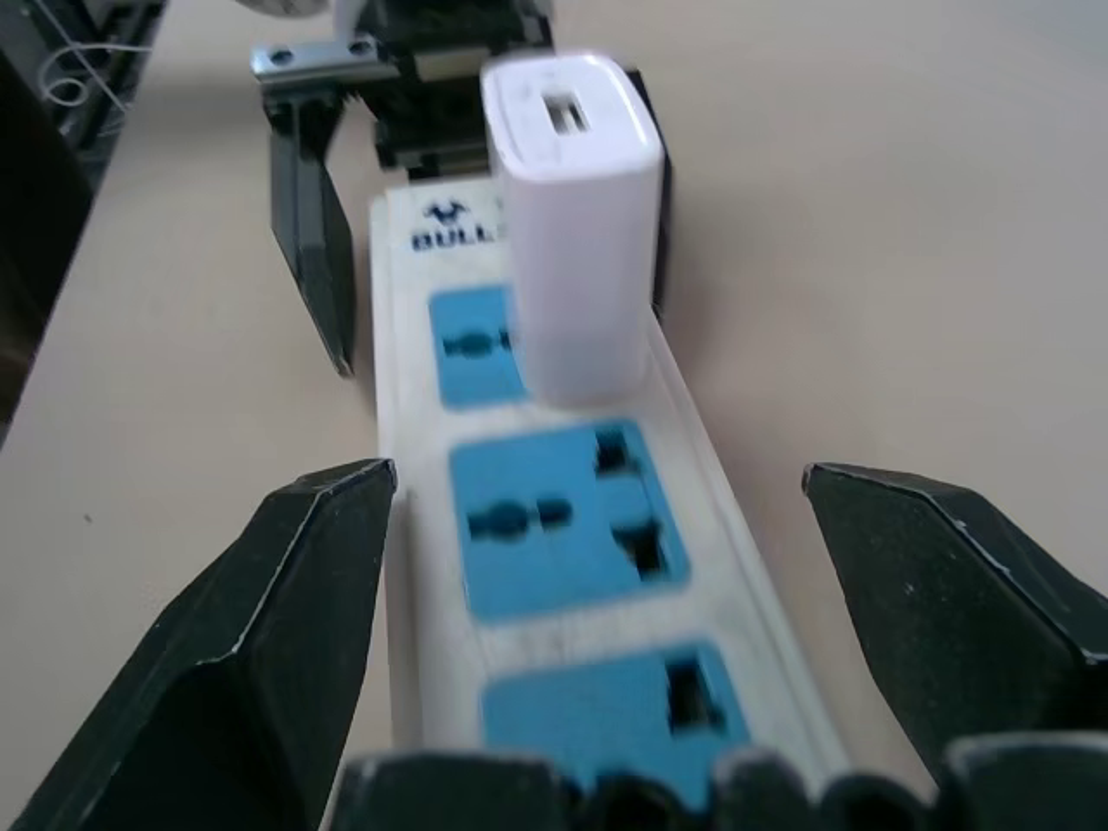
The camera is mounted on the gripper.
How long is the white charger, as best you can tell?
61mm

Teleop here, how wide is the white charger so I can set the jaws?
24mm

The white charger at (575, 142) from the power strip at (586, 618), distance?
72mm

